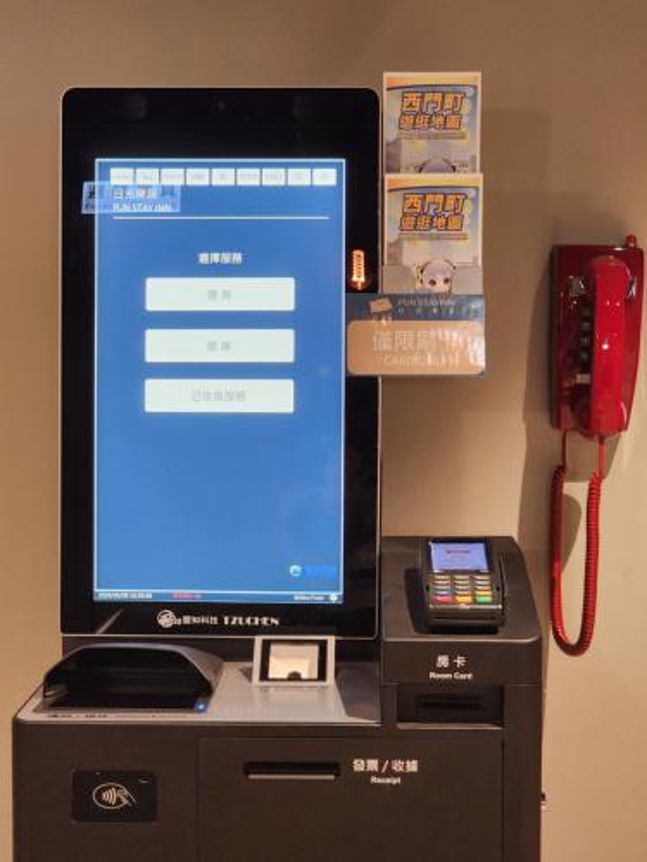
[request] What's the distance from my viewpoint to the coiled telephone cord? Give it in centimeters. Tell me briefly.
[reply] Somewhere near 168 centimetres.
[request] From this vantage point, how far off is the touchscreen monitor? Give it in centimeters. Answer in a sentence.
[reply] I'd say 158 centimetres.
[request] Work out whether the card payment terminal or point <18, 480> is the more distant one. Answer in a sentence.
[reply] Point <18, 480> is deeper.
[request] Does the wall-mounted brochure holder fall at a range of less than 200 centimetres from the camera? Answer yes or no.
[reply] Yes
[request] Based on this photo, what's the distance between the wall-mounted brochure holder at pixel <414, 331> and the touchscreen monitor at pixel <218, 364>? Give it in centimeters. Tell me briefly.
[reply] Around 22 centimetres, point to point.
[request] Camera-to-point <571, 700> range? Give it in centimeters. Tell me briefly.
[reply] Around 176 centimetres.
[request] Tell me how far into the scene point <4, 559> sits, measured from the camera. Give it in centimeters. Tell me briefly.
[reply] 179 centimetres, roughly.
